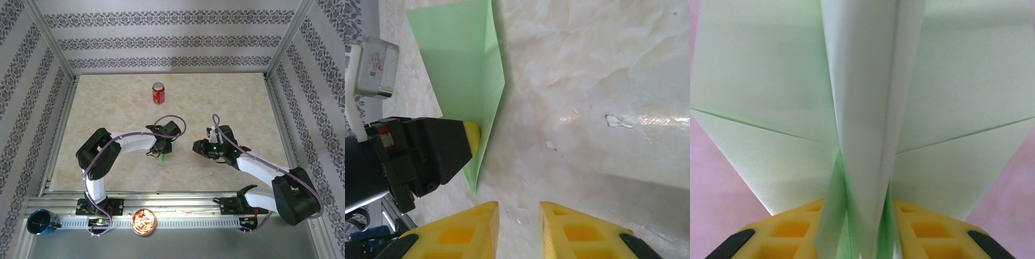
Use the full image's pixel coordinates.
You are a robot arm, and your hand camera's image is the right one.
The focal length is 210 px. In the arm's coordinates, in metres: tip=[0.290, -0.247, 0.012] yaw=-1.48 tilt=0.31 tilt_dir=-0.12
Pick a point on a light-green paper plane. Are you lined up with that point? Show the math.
Light-green paper plane: pixel (868, 97)
Spot straight below the gripper: (860, 208)
Offset right in the picture ≈ 0.002 m
Offset up in the picture ≈ 0.048 m
Picture right, in the arm's axes = (cos(yaw), sin(yaw)) = (cos(-1.48), sin(-1.48)) = (0.091, -0.996)
Picture up, in the arm's axes = (-sin(yaw), cos(yaw)) = (0.996, 0.091)
Move = offset right · picture right + offset up · picture up = 0.002 · (0.091, -0.996) + 0.048 · (0.996, 0.091) = (0.048, 0.002) m
Target = tip + move = (0.290, -0.247) + (0.048, 0.002) = (0.338, -0.245) m
Distance to move = √(0.048² + 0.002²) = 0.048 m
Lined up (within 0.02 m)? 0.048 ≥ 0.02, so no
